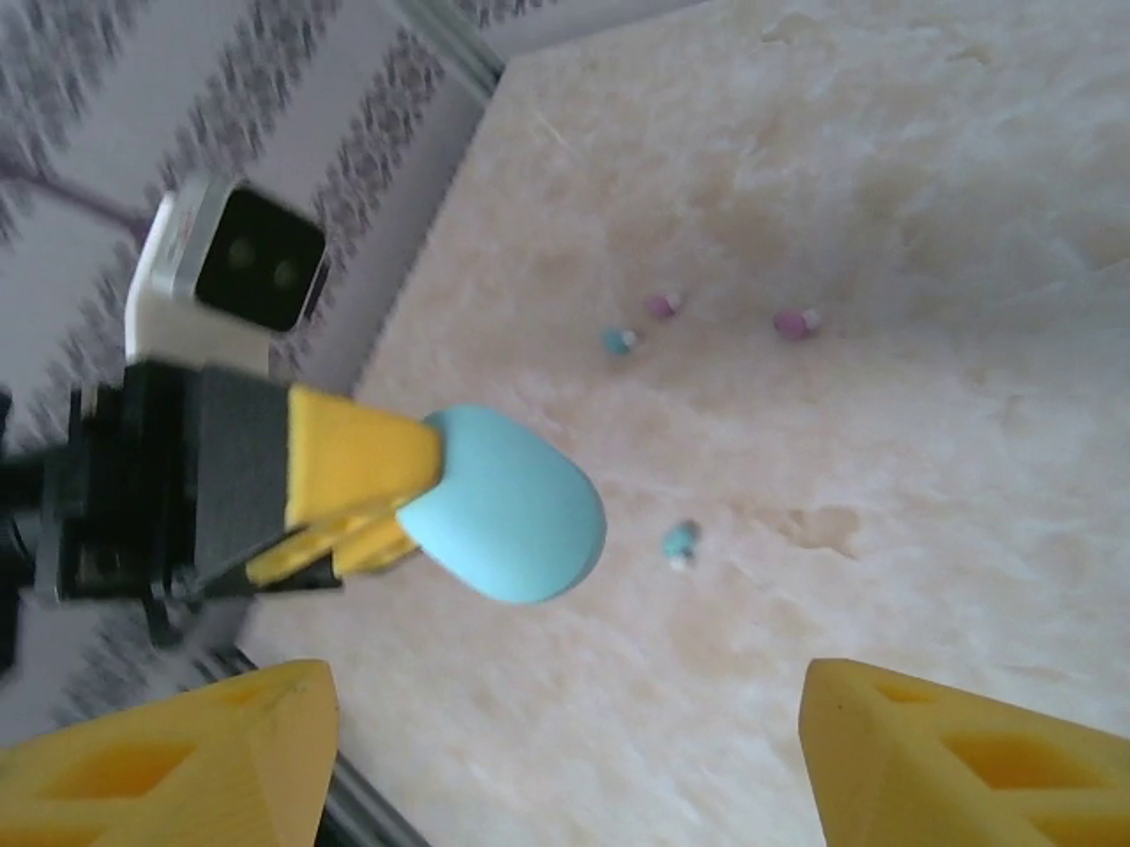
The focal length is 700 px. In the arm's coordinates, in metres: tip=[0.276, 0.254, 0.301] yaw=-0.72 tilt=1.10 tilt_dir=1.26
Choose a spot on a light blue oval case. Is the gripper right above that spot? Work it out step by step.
Light blue oval case: pixel (512, 519)
Going straight down, the gripper lands at: (986, 772)
Gap right in the picture ≈ -0.047 m
Gap up in the picture ≈ 0.049 m
Picture right, in the arm's axes = (cos(yaw), sin(yaw)) = (cos(-0.72), sin(-0.72)) = (0.752, -0.659)
Picture up, in the arm's axes = (-sin(yaw), cos(yaw)) = (0.659, 0.752)
Move = gap right × picture right + gap up × picture up = -0.047 × (0.752, -0.659) + 0.049 × (0.659, 0.752) = (-0.003, 0.068) m
New position = tip + move = (0.276, 0.254) + (-0.003, 0.068) = (0.273, 0.322) m
Length of the move = √((-0.003)² + 0.068²) = 0.068 m
Lined up (within 0.02 m)? 0.068 ≥ 0.02, so no
